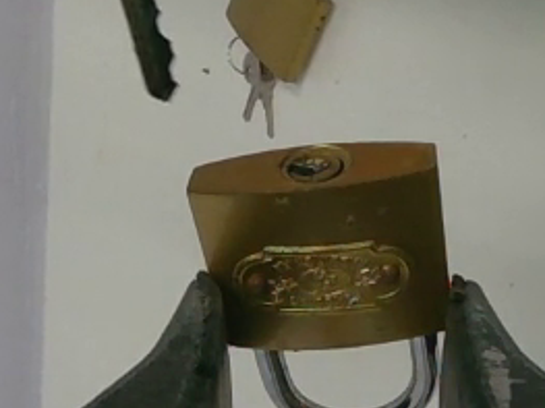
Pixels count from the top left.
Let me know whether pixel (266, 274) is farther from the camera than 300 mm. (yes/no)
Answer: No.
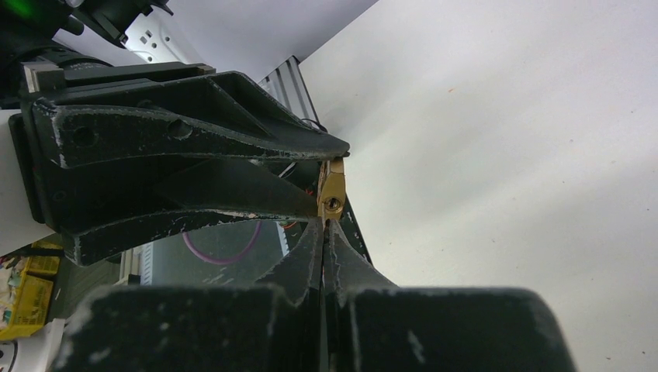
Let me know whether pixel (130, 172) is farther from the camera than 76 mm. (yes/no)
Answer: Yes.
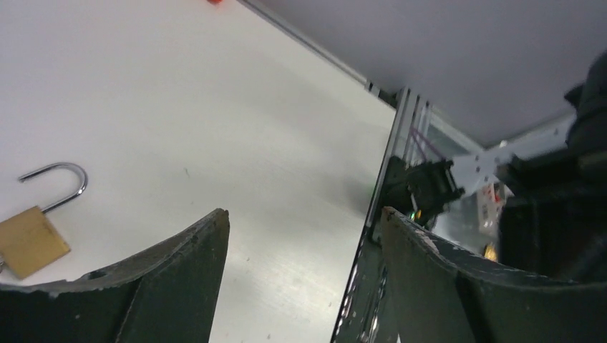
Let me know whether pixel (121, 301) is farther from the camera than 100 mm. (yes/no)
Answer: No.
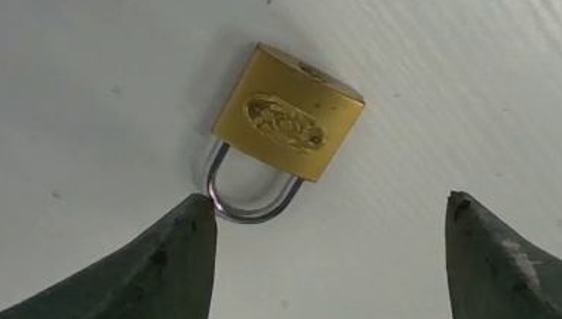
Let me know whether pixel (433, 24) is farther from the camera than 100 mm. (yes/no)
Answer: Yes.
